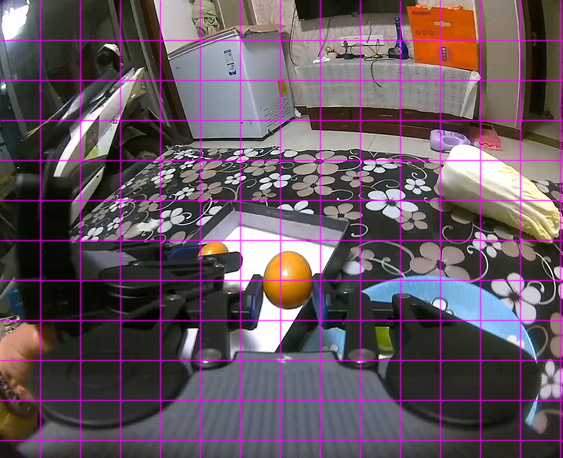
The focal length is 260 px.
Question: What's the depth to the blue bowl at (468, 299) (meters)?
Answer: Around 0.19m

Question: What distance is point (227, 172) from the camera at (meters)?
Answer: Around 0.54m

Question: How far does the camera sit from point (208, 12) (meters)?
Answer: Around 1.81m

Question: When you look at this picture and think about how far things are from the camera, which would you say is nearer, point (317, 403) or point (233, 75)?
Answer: Point (317, 403)

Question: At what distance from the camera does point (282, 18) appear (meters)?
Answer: Around 1.75m

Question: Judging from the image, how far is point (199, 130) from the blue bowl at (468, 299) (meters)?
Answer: Around 2.34m

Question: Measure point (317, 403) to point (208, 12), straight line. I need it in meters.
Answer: Around 2.73m

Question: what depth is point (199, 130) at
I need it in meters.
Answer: Around 2.15m

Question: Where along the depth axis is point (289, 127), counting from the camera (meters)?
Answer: Around 2.07m

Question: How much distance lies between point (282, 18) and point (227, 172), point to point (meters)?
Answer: Around 1.99m

